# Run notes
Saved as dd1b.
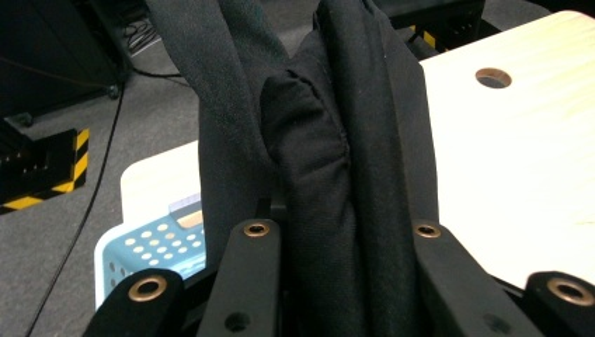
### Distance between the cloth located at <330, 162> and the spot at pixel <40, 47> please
163.5cm

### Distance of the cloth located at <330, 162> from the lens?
7.9cm

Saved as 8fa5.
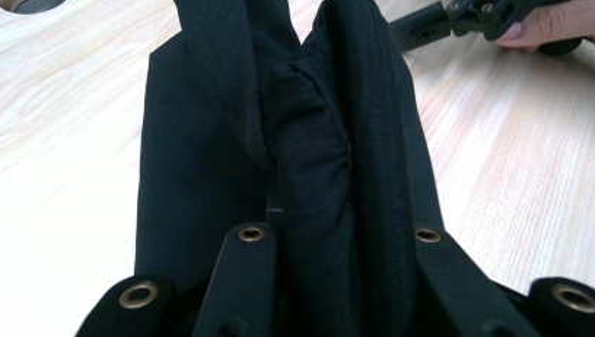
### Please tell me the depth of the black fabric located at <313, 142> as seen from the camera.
8.4cm

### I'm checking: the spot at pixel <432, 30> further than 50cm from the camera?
No

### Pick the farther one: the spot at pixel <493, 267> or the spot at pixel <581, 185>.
The spot at pixel <581, 185>

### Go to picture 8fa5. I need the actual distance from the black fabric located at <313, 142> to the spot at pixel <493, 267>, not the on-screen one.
14.7cm

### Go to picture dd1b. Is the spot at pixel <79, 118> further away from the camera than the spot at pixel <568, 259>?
Yes

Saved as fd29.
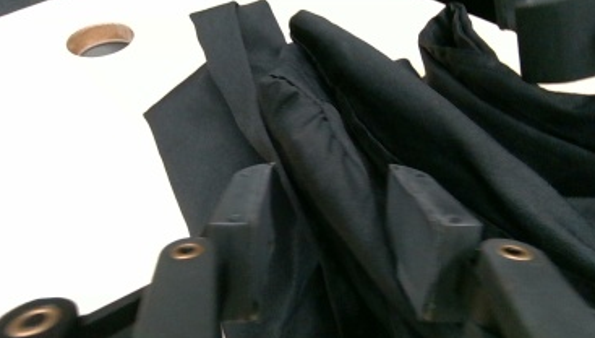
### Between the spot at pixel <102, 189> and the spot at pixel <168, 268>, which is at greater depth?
The spot at pixel <102, 189>

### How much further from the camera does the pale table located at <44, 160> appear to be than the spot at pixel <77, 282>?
4.3cm

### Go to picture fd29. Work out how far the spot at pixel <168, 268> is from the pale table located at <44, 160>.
18.1cm

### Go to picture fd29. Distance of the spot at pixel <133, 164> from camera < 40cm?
Yes

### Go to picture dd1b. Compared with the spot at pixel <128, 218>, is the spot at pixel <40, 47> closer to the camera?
No

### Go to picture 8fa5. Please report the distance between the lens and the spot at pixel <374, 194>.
7.5cm

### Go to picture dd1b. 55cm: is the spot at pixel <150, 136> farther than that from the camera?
Yes

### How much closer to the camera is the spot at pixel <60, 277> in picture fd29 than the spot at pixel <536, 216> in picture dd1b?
16.7cm

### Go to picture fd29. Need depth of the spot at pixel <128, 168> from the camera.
19.8cm

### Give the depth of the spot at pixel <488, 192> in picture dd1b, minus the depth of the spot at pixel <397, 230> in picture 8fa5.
27.4cm

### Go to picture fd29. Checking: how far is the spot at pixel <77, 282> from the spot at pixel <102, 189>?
5.1cm

